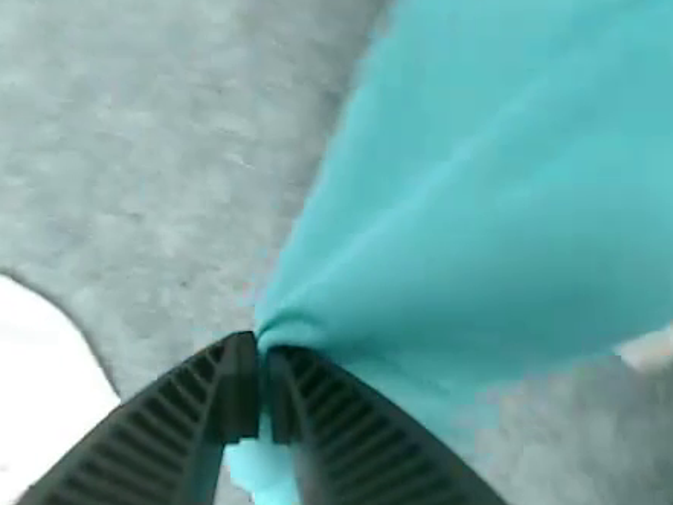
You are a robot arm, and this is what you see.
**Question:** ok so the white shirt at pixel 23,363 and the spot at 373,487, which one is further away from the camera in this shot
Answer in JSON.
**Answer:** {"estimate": "white shirt at pixel 23,363"}

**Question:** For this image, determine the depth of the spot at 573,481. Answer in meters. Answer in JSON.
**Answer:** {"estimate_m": 0.270}

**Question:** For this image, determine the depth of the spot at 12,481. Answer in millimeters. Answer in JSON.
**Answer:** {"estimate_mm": 319}

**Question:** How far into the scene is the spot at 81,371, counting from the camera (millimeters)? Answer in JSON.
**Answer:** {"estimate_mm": 314}

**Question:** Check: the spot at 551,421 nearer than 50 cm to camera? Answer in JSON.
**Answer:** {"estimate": true}

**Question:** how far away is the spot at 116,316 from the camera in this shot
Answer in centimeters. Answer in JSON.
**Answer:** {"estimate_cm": 31.7}

